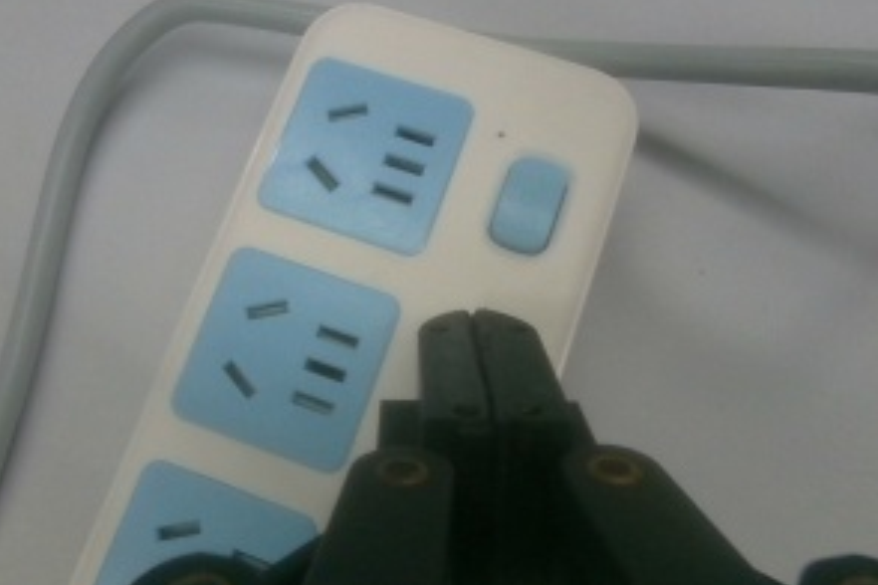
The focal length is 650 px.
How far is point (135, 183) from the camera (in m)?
0.160
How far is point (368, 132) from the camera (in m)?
0.128
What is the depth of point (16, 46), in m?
0.169
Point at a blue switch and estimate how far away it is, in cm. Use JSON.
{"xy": [527, 204], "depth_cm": 12.3}
